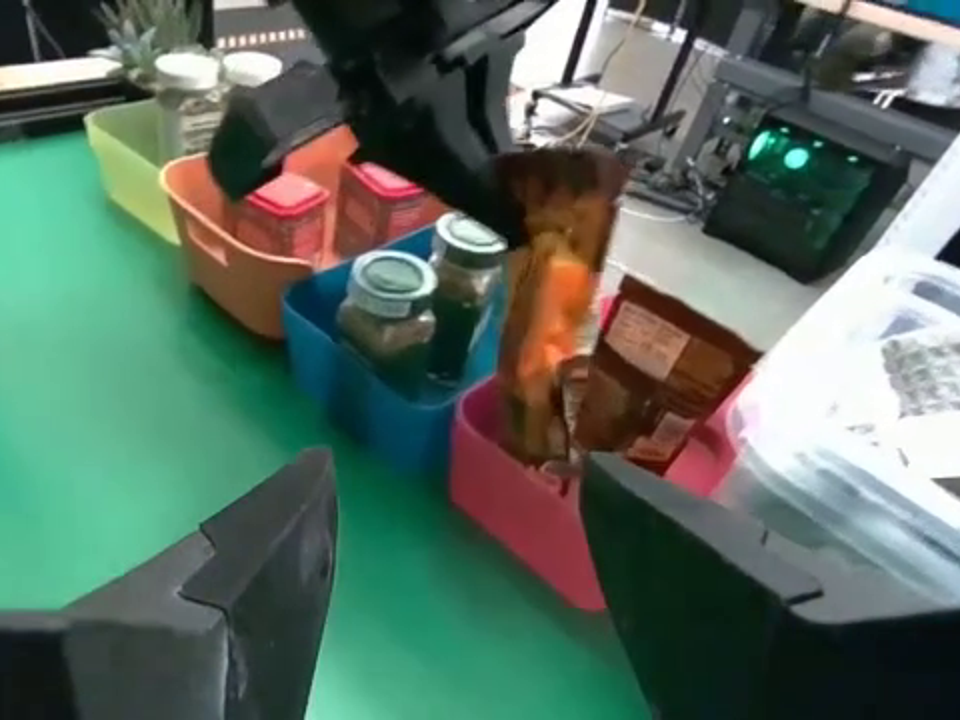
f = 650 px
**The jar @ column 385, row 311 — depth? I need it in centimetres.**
About 32.9 centimetres

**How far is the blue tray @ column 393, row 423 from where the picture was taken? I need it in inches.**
About 13.9 inches

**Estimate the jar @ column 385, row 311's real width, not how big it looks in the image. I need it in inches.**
About 2.1 inches

